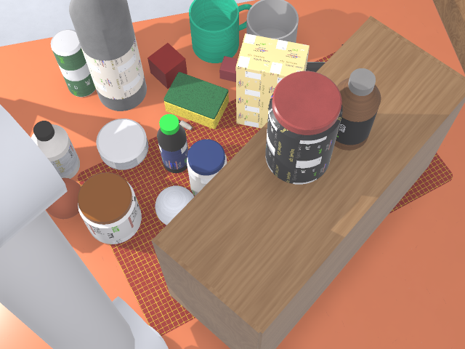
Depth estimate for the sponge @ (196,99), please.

Around 118 centimetres.

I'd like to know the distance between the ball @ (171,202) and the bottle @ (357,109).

Around 37 centimetres.

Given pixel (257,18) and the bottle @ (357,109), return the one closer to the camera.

The bottle @ (357,109).

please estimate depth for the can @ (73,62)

Around 113 centimetres.

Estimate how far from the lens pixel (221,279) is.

Around 82 centimetres.

